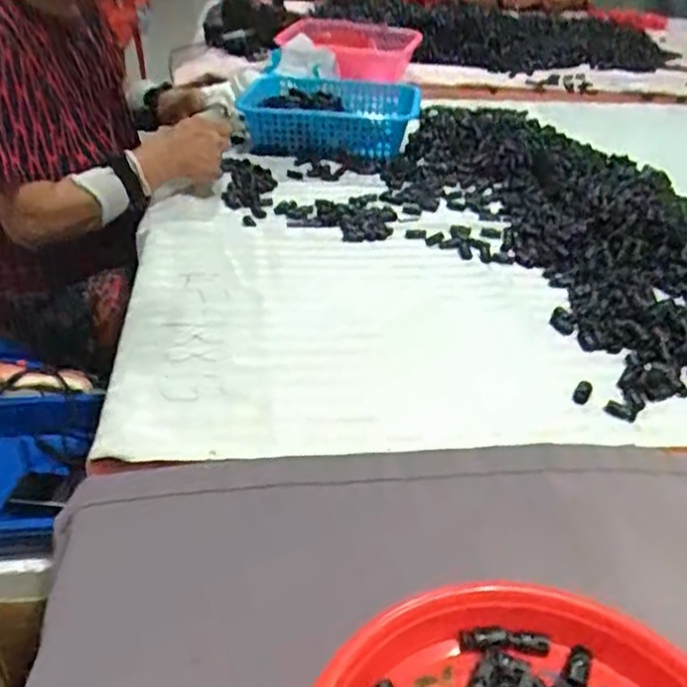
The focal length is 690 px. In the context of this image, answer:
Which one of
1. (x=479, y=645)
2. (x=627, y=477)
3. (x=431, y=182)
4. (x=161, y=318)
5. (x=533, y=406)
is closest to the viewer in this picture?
(x=479, y=645)

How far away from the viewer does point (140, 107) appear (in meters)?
1.18

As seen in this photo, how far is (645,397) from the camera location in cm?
65.3

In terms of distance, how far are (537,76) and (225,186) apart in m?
1.03

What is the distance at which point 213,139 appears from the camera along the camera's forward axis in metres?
0.96

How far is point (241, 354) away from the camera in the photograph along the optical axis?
686 mm

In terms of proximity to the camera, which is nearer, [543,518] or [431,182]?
[543,518]

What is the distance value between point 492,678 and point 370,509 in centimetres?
17.8

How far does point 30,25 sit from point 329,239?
0.44 meters

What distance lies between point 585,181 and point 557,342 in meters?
0.38

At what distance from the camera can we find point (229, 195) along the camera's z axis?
3.334ft

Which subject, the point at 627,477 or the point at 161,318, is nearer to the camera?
the point at 627,477

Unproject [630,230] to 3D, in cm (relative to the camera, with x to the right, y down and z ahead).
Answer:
(36.4, -14.3, 87.9)

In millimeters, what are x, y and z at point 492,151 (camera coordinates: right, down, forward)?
(246, -316, 1144)

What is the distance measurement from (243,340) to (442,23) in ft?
4.59

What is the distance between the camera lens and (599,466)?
561 mm

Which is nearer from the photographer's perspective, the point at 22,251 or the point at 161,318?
the point at 161,318

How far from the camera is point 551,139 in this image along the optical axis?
1.15m

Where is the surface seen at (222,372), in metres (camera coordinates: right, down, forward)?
(-0.115, 0.028, 0.662)

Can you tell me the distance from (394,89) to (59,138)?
25.40 inches

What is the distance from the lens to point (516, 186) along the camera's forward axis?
3.423ft

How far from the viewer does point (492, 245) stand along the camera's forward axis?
2.959 ft

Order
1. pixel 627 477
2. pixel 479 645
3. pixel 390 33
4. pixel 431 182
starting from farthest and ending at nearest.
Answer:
pixel 390 33
pixel 431 182
pixel 627 477
pixel 479 645
